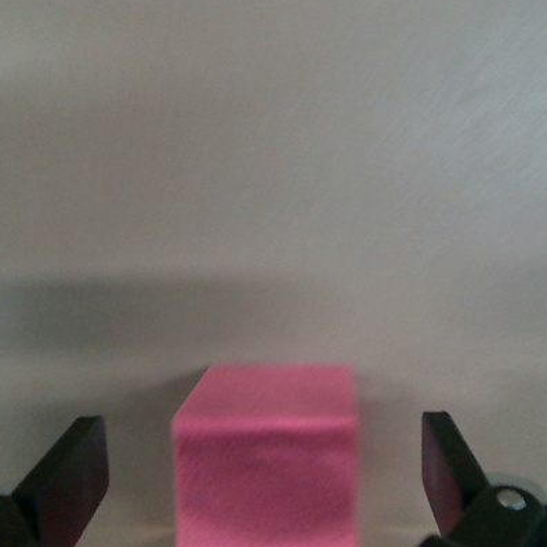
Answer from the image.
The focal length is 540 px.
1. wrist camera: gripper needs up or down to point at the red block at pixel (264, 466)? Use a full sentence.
As shown by the wrist cam, the gripper reaches the red block at pixel (264, 466) in aim by moving down.
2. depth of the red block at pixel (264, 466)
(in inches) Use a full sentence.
In this image, the depth of the red block at pixel (264, 466) is roughly 6 in.
